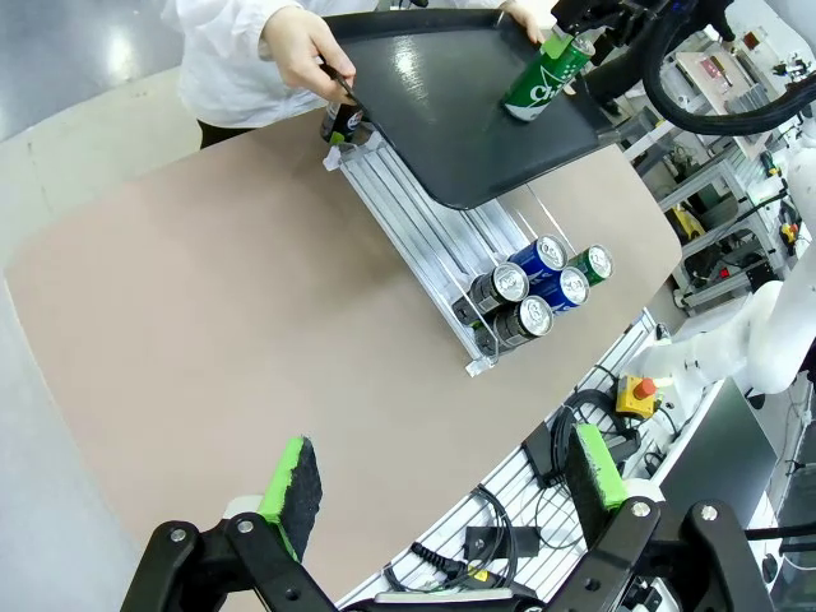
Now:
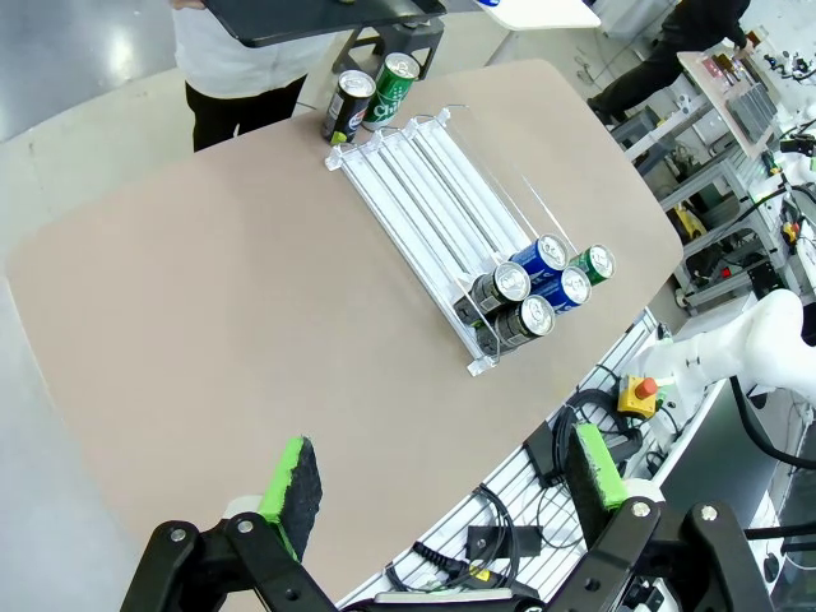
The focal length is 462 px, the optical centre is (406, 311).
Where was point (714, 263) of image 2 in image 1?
[713, 263]
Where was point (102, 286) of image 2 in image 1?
[101, 286]
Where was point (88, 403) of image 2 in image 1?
[87, 404]
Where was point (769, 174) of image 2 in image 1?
[768, 174]
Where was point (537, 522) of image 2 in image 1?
[535, 522]
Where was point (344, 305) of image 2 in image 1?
[343, 306]
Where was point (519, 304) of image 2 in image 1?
[518, 304]
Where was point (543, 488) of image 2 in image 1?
[542, 489]
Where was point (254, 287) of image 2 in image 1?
[253, 288]
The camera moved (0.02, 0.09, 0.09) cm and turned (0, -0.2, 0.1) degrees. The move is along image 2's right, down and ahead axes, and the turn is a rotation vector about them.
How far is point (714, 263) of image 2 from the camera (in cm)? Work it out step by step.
Same point in image 1: (713, 263)
Lens distortion: too large to triangulate
Estimated depth: about 218.8 cm
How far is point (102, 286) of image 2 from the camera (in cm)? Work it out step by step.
Same point in image 1: (101, 286)
Lens distortion: too large to triangulate
Estimated depth: about 48.1 cm
